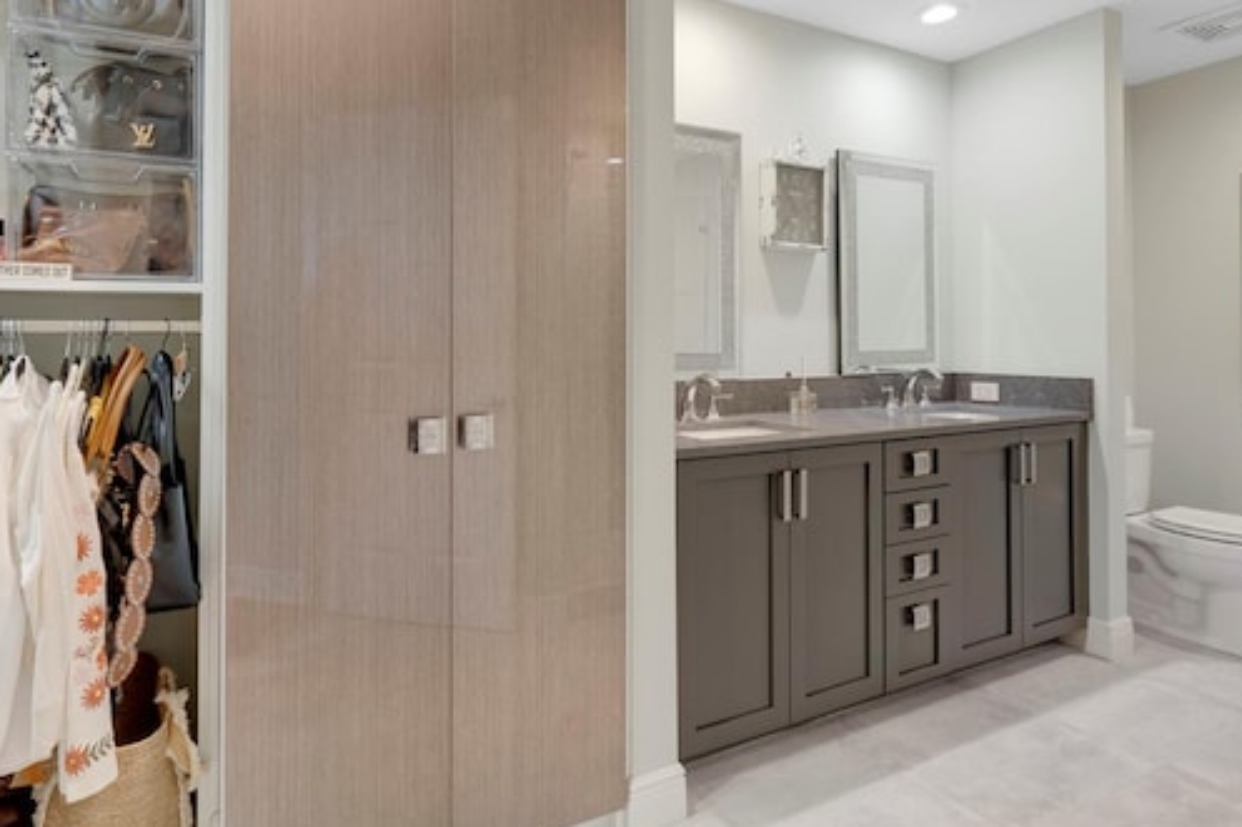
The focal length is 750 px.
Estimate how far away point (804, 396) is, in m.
2.945
